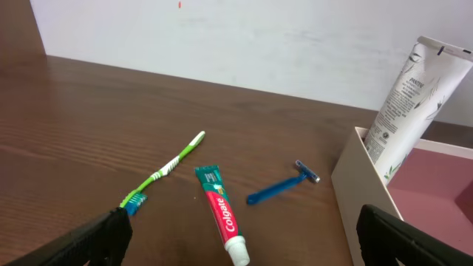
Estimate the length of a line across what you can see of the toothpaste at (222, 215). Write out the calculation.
Actual size ≈ 2.0 cm
Endpoints: (215, 218), (232, 212)
Size in the image = √((232 - 215)² + (218 - 212)²) = 18 px
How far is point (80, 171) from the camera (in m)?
0.310
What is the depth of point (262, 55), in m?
0.560
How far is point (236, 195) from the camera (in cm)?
31.4
